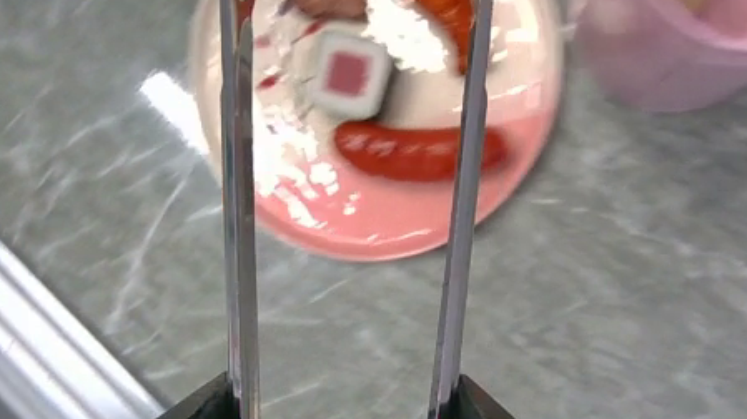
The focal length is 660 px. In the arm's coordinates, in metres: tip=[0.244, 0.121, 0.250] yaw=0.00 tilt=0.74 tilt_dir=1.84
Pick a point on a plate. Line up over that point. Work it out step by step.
Plate: pixel (405, 215)
Spot straight below the gripper: (458, 267)
Error right in the picture ≈ -0.030 m
Error up in the picture ≈ 0.030 m
Picture right, in the arm's axes = (cos(yaw), sin(yaw)) = (cos(0.00), sin(0.00)) = (1.000, 0.000)
Picture up, in the arm's axes = (-sin(yaw), cos(yaw)) = (0.000, 1.000)
Move = error right · picture right + error up · picture up = -0.030 · (1.000, 0.000) + 0.030 · (0.000, 1.000) = (-0.030, 0.030) m
Goal = tip + move = (0.244, 0.121) + (-0.030, 0.030) = (0.214, 0.151) m
Distance to move = √((-0.030)² + 0.030²) = 0.042 m
Already lined up (within 0.02 m)? 0.042 ≥ 0.02, so no
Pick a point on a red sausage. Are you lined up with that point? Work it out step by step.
Red sausage: pixel (411, 152)
Spot straight below the gripper: (458, 267)
Error right in the picture ≈ -0.022 m
Error up in the picture ≈ 0.064 m
Picture right, in the arm's axes = (cos(yaw), sin(yaw)) = (cos(0.00), sin(0.00)) = (1.000, 0.000)
Picture up, in the arm's axes = (-sin(yaw), cos(yaw)) = (0.000, 1.000)
Move = error right · picture right + error up · picture up = -0.022 · (1.000, 0.000) + 0.064 · (0.000, 1.000) = (-0.022, 0.064) m
Goal = tip + move = (0.244, 0.121) + (-0.022, 0.064) = (0.222, 0.185) m
Distance to move = √((-0.022)² + 0.064²) = 0.068 m
Lined up (within 0.02 m)? 0.068 ≥ 0.02, so no
